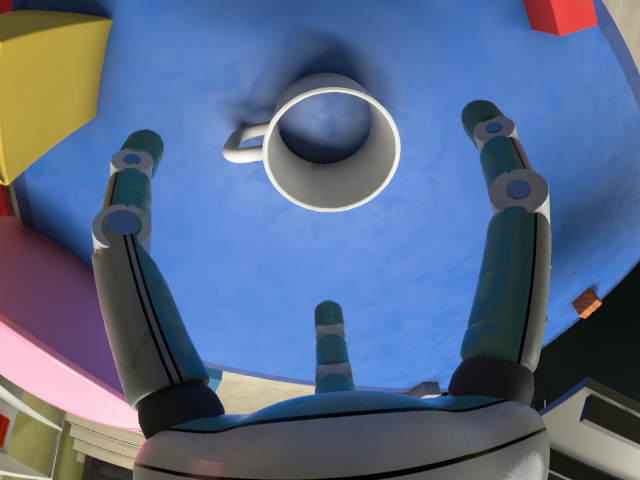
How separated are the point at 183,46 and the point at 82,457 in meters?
4.594

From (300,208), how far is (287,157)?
6.9 cm

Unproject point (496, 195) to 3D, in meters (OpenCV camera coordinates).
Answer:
(0.048, -0.012, 0.069)

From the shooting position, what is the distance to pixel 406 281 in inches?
15.25

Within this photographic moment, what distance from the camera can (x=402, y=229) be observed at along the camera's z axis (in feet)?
1.068

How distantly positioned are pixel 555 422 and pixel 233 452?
45.4 centimetres

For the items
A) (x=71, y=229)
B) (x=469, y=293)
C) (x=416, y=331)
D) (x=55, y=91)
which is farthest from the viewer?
(x=416, y=331)

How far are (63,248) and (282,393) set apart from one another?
108.39 inches

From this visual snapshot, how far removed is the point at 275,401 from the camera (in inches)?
110.04

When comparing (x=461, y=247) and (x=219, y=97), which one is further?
(x=461, y=247)

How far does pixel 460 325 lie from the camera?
48.7 cm

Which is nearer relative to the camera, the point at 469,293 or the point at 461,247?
the point at 461,247

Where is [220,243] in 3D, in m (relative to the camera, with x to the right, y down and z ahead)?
(-0.114, 0.004, 0.324)

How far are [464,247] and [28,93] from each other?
0.462 m

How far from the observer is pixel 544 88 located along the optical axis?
21.0 centimetres

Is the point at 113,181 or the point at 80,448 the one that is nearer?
the point at 113,181

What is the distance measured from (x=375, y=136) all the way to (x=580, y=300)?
0.648 meters

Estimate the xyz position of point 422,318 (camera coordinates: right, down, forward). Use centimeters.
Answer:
(17.0, 13.0, 45.6)

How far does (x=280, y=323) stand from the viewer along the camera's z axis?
437mm

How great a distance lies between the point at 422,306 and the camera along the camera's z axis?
0.432 m

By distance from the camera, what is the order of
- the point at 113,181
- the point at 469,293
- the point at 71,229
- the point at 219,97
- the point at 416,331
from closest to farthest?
1. the point at 113,181
2. the point at 219,97
3. the point at 71,229
4. the point at 469,293
5. the point at 416,331

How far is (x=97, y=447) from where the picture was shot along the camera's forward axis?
7.244 feet

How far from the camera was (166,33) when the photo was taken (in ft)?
0.570
